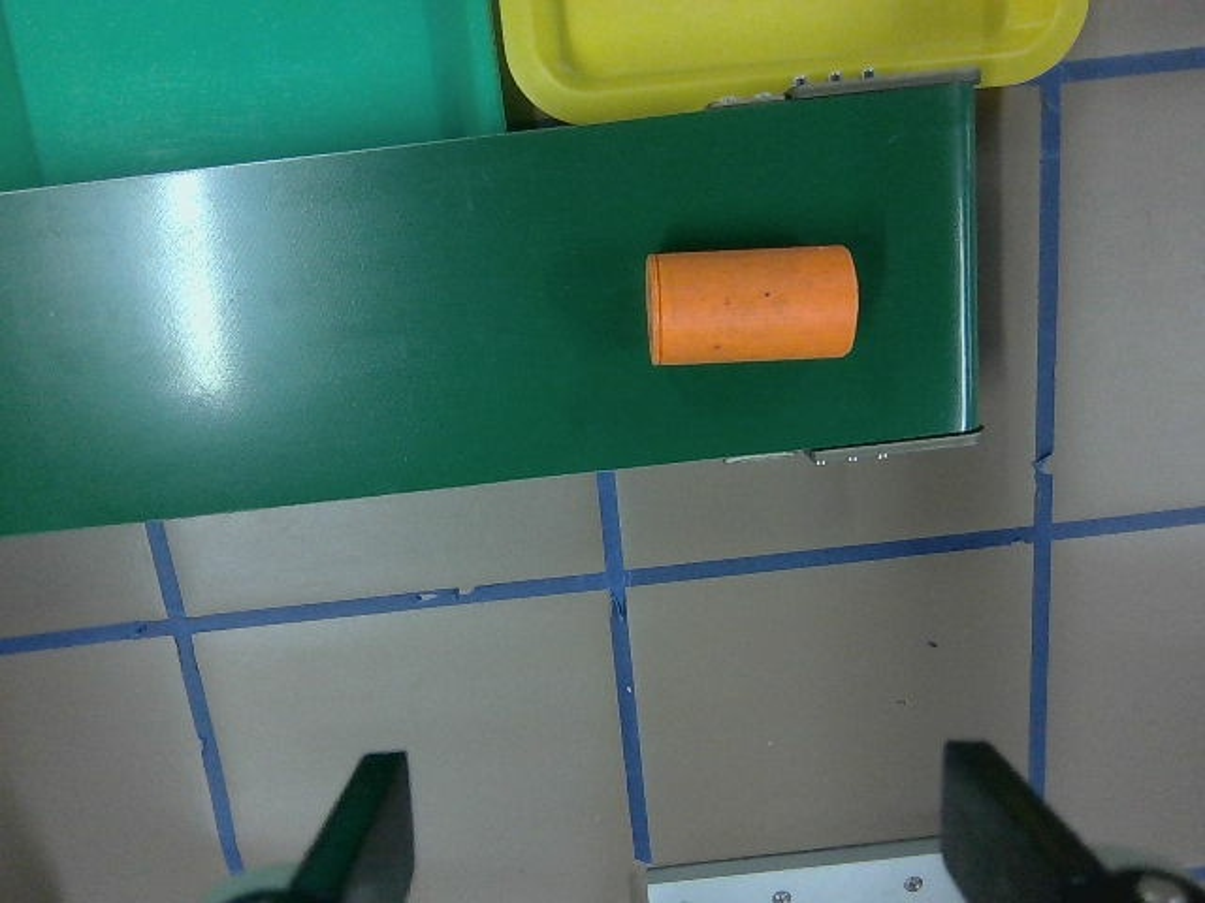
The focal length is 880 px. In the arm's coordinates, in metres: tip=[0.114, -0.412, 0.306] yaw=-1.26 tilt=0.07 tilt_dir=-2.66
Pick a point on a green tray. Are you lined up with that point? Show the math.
Green tray: pixel (400, 318)
Where the gripper would land: (622, 452)
Gap right in the image ≈ -0.096 m
Gap up in the image ≈ 0.076 m
Image right, in the arm's axes = (cos(yaw), sin(yaw)) = (cos(-1.26), sin(-1.26)) = (0.306, -0.952)
Image up, in the arm's axes = (-sin(yaw), cos(yaw)) = (0.952, 0.306)
Move = gap right × image right + gap up × image up = -0.096 × (0.306, -0.952) + 0.076 × (0.952, 0.306) = (0.043, 0.115) m
Target = tip + move = (0.114, -0.412) + (0.043, 0.115) = (0.157, -0.297) m
Length of the move = √(0.043² + 0.115²) = 0.123 m
Lined up (within 0.02 m)? 0.123 ≥ 0.02, so no
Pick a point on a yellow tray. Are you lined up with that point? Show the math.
Yellow tray: pixel (595, 61)
Where the gripper would land: (622, 452)
Gap right in the image ≈ -0.008 m
Gap up in the image ≈ 0.195 m
Image right, in the arm's axes = (cos(yaw), sin(yaw)) = (cos(-1.26), sin(-1.26)) = (0.306, -0.952)
Image up, in the arm's axes = (-sin(yaw), cos(yaw)) = (0.952, 0.306)
Move = gap right × image right + gap up × image up = -0.008 × (0.306, -0.952) + 0.195 × (0.952, 0.306) = (0.183, 0.067) m
Target = tip + move = (0.114, -0.412) + (0.183, 0.067) = (0.297, -0.345) m
Length of the move = √(0.183² + 0.067²) = 0.195 m
Lined up (within 0.02 m)? 0.195 ≥ 0.02, so no
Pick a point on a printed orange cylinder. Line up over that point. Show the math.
Printed orange cylinder: pixel (767, 301)
Where the gripper would land: (622, 452)
Gap right in the image ≈ 0.057 m
Gap up in the image ≈ 0.079 m
Image right, in the arm's axes = (cos(yaw), sin(yaw)) = (cos(-1.26), sin(-1.26)) = (0.306, -0.952)
Image up, in the arm's axes = (-sin(yaw), cos(yaw)) = (0.952, 0.306)
Move = gap right × image right + gap up × image up = 0.057 × (0.306, -0.952) + 0.079 × (0.952, 0.306) = (0.093, -0.030) m
Target = tip + move = (0.114, -0.412) + (0.093, -0.030) = (0.207, -0.442) m
Length of the move = √(0.093² + (-0.030)²) = 0.098 m
Lined up already (within 0.02 m)? 0.098 ≥ 0.02, so no
